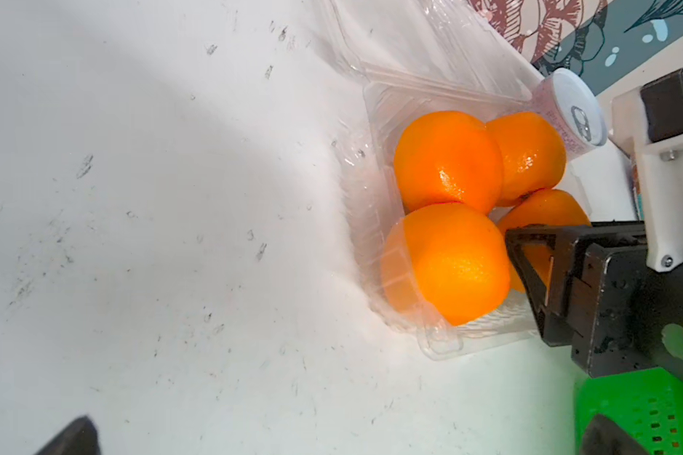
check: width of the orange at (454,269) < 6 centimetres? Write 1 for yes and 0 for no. 0
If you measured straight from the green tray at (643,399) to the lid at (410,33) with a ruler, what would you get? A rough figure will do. About 31 centimetres.
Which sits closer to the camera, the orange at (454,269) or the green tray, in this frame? It looks like the orange is nearer.
